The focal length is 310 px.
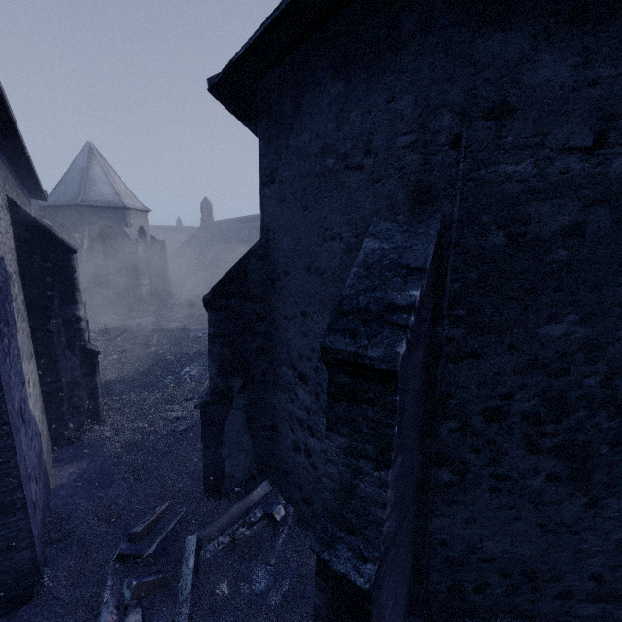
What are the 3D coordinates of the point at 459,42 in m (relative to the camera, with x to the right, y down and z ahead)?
(1.27, -2.30, 2.66)

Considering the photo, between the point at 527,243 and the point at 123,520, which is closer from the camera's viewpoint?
the point at 527,243

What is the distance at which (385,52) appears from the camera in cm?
299

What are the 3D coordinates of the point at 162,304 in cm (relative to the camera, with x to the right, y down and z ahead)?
(-1161, -49, 2436)

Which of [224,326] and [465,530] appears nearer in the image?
[465,530]

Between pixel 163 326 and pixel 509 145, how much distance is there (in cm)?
1964

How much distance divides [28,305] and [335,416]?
307 inches

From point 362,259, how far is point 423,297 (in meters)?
0.68

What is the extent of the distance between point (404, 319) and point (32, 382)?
24.3ft

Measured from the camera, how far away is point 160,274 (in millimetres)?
25594

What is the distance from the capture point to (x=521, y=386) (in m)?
3.24

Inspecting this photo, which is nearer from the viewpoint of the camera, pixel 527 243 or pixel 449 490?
pixel 527 243

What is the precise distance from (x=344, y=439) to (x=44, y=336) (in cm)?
784

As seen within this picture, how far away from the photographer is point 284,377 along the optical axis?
521cm

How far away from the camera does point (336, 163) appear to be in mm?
3668

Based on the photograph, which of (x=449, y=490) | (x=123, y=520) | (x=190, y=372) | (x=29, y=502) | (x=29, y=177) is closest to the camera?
(x=449, y=490)

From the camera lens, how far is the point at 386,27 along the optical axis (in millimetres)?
2947

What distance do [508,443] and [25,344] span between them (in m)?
8.17

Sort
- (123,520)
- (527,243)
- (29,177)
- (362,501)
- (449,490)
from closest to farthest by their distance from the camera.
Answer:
1. (362,501)
2. (527,243)
3. (449,490)
4. (123,520)
5. (29,177)

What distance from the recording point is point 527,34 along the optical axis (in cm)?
263

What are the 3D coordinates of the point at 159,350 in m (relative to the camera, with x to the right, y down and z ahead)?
(-7.22, 1.88, 14.86)

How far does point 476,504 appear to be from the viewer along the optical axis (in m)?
3.54

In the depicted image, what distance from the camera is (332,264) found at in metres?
3.93
